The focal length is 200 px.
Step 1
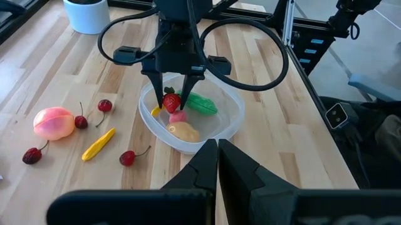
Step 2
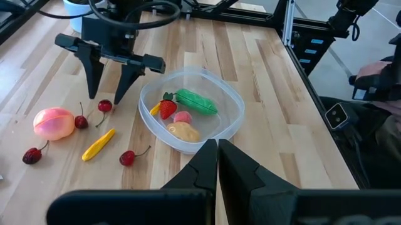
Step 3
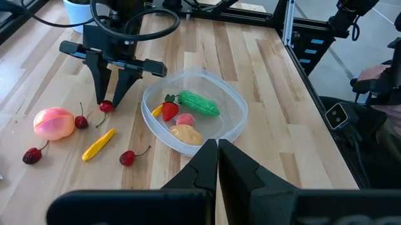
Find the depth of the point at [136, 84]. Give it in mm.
438 millimeters
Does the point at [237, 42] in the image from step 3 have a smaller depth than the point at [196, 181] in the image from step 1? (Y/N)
N
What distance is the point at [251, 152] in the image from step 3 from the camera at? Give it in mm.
372 millimeters
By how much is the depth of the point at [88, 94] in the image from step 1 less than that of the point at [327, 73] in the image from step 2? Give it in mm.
1635 millimeters
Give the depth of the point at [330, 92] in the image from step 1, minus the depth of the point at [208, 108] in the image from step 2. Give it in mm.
1454 millimeters
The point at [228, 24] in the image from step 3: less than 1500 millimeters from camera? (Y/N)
Y
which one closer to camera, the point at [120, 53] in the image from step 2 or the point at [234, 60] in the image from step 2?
The point at [120, 53] in the image from step 2
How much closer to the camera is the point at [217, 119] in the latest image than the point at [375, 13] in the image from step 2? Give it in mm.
2904 millimeters
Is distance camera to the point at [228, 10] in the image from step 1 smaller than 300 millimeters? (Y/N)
N
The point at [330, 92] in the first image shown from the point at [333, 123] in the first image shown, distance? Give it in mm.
1689 millimeters
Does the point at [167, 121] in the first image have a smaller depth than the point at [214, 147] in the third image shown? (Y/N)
N
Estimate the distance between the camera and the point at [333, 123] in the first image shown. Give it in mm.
427 millimeters
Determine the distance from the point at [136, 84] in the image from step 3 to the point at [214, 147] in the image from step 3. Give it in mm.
384 millimeters
